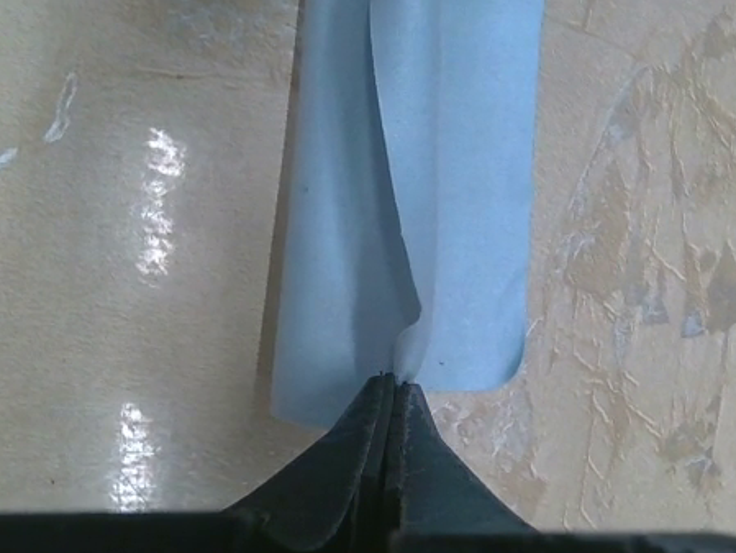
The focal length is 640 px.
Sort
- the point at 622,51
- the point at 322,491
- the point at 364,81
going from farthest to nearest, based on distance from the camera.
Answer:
the point at 622,51
the point at 364,81
the point at 322,491

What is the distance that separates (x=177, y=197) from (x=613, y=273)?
12.8 cm

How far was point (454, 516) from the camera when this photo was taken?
0.243 feet

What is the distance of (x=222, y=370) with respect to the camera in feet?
0.570

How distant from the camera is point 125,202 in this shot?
16.5 cm

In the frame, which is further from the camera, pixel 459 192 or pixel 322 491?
pixel 459 192

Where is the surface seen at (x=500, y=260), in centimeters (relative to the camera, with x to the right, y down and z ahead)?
(3.9, -0.5, 18.4)

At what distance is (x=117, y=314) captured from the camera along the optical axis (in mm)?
168

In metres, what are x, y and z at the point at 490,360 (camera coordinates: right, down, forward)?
(0.036, 0.025, 0.186)

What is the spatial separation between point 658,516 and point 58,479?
0.598 feet

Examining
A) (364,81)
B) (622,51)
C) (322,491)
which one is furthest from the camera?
(622,51)

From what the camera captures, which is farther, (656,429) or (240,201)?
(656,429)

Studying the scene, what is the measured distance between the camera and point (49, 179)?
0.162 m

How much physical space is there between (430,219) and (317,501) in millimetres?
102

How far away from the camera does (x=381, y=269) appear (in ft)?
0.543

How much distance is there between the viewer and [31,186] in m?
0.161

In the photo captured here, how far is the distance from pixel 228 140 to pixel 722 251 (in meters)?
0.157

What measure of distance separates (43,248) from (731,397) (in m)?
0.213

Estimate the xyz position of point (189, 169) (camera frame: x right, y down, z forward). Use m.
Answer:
(-0.045, -0.027, 0.167)

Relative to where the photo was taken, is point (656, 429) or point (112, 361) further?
point (656, 429)

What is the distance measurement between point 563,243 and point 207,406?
11.2cm

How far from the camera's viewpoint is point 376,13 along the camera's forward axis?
163 millimetres

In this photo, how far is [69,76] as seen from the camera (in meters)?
0.161
